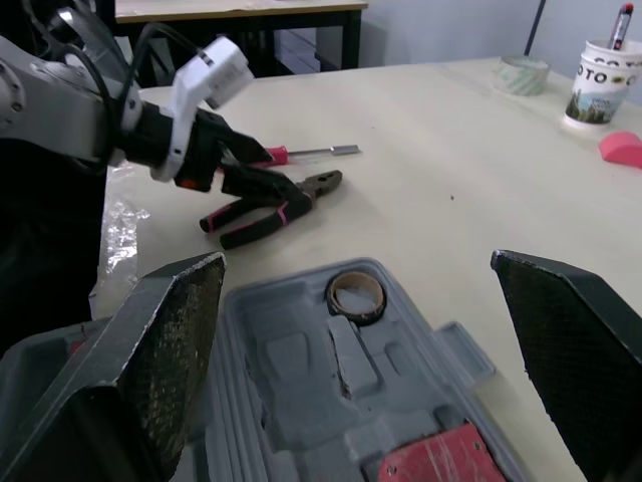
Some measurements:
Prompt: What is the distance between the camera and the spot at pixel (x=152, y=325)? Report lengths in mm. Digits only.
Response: 63

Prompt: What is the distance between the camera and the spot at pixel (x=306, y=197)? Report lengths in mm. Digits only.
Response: 370

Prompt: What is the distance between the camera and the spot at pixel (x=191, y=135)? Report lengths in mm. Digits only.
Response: 307

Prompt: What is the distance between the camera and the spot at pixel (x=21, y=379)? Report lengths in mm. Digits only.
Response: 234

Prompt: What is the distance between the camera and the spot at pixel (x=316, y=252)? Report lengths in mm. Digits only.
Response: 330

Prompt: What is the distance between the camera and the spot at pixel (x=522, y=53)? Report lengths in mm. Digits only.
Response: 816

